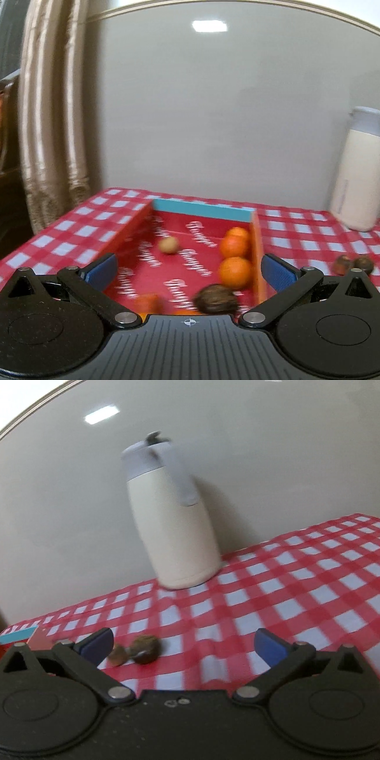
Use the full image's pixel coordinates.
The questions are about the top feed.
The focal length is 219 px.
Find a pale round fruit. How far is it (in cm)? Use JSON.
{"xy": [168, 245], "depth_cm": 29.8}
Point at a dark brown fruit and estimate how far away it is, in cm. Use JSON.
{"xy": [215, 299], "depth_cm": 19.6}
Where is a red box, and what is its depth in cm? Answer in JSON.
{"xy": [138, 230], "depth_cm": 30.8}
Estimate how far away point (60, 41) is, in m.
0.398
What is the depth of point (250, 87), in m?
0.453
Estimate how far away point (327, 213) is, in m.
0.438
